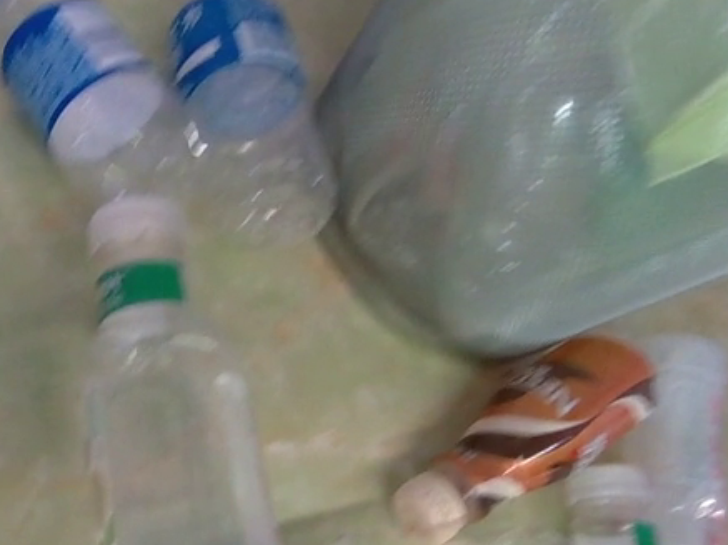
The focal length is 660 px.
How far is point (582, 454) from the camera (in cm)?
32.7
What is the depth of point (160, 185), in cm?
28.8
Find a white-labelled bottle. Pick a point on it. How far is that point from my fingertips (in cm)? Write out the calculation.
Where the fingertips would meet: pixel (304, 542), depth ≈ 9.5 cm
White-labelled bottle: pixel (102, 109), depth ≈ 27.1 cm
Forward = object depth - fingertip depth = 27.1 - 9.5 = 17.6 cm
Right of the fingertips ≈ -8.2 cm
Down from the fingertips ≈ -12.5 cm
Total distance = √(forward² + right² + down²) = √(17.6² + (-8.2)² + (-12.5)²) = 23.1 cm
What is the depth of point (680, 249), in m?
0.251
